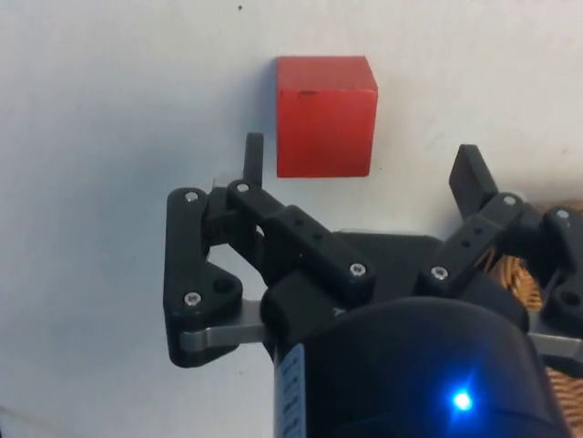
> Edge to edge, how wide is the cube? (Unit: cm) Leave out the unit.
4.9
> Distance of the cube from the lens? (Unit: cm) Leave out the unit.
27.7
